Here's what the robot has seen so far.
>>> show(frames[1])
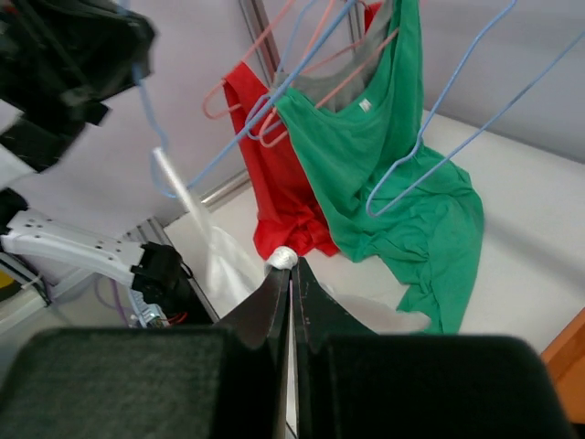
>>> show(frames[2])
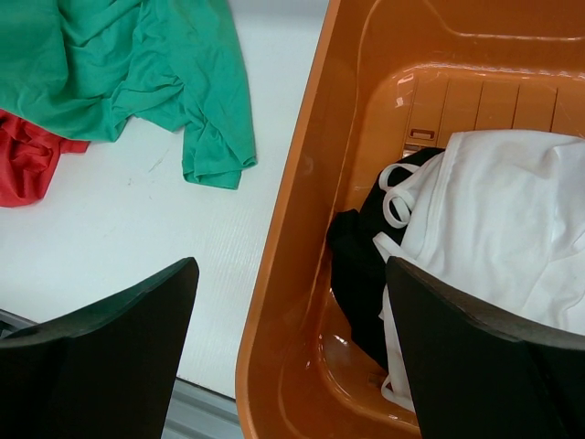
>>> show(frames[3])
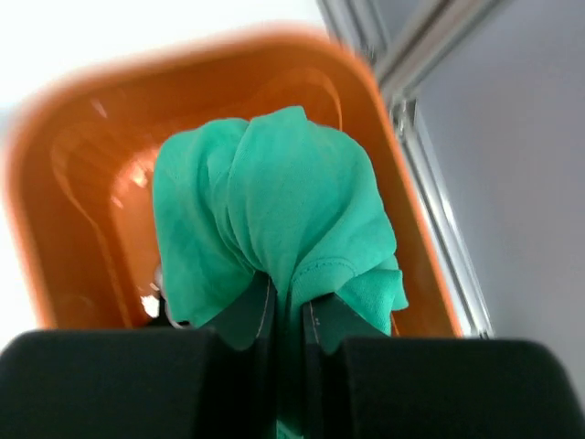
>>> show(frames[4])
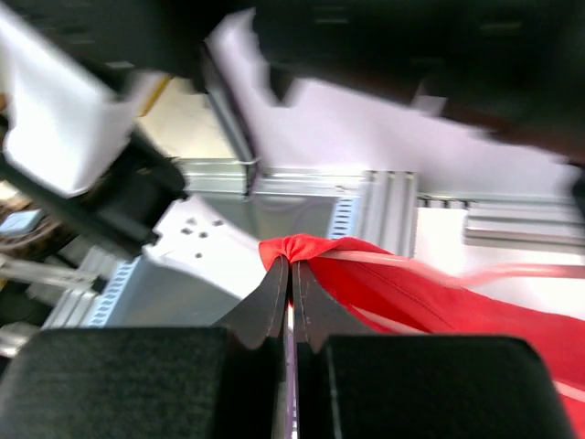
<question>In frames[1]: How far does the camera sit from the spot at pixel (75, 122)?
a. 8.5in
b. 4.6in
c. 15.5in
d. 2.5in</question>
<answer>c</answer>
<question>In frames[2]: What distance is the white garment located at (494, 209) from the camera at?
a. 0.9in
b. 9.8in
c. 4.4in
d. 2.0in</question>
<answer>b</answer>
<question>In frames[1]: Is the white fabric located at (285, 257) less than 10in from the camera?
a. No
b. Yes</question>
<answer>b</answer>
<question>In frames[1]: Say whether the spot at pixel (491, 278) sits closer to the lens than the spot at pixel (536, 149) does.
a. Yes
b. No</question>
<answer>a</answer>
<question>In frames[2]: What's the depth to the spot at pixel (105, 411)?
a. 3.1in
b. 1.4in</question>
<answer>a</answer>
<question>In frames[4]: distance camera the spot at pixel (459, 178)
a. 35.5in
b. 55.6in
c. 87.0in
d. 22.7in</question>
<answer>d</answer>
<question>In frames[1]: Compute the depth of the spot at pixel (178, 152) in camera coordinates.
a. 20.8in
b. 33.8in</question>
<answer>b</answer>
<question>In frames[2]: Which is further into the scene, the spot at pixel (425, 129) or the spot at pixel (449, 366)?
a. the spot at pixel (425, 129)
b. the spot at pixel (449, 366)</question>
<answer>a</answer>
